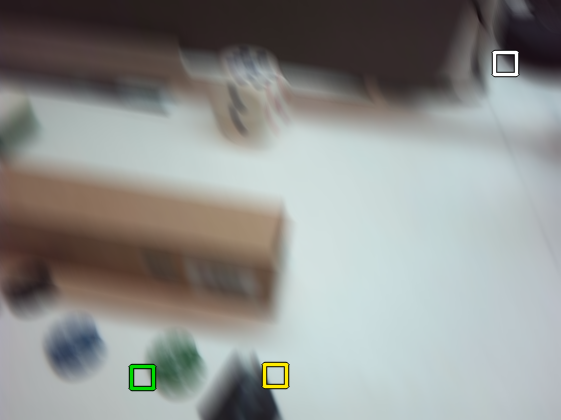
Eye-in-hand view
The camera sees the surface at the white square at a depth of 84.3 cm.
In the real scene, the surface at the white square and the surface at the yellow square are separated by 83.6 cm, point to point.
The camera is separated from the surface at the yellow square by 30.5 cm.
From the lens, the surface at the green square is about 29.7 cm away.
